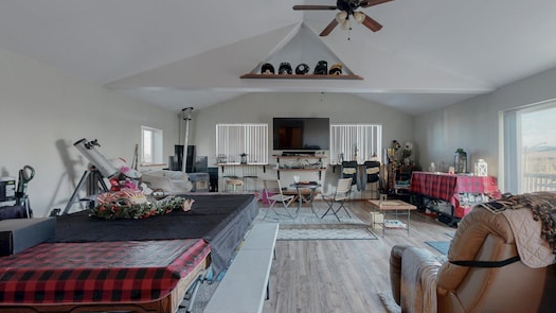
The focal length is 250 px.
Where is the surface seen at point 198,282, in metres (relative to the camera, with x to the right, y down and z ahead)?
(-0.62, 1.01, 2.10)

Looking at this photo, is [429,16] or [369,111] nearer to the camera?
[429,16]

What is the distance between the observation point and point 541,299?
3.41ft

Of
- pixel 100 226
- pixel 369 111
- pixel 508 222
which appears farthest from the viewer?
pixel 369 111

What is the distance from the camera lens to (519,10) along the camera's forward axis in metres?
2.47

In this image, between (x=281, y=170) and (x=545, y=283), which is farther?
(x=281, y=170)

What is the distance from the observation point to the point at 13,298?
996 millimetres

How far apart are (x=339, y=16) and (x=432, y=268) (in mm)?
2574

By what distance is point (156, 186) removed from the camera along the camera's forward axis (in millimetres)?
4040

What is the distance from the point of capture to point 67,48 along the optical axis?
3261 mm

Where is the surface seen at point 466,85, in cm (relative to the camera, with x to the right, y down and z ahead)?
(325, -122, 405)

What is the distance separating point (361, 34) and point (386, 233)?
10.8ft

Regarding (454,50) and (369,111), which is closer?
(454,50)

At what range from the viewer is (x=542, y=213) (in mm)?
944

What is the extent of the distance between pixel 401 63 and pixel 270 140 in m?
4.08

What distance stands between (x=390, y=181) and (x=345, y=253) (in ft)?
13.4

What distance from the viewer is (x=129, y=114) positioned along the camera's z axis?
5.14 m

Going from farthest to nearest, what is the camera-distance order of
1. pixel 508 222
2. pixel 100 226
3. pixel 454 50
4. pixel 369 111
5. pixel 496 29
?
pixel 369 111 → pixel 454 50 → pixel 496 29 → pixel 100 226 → pixel 508 222

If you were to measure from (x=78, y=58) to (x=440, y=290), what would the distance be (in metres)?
4.51

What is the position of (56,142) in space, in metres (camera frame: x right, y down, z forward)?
(-2.85, -0.18, 3.61)

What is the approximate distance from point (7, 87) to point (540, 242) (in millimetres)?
4572

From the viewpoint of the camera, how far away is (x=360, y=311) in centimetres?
203

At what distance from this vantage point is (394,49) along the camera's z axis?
13.4 ft
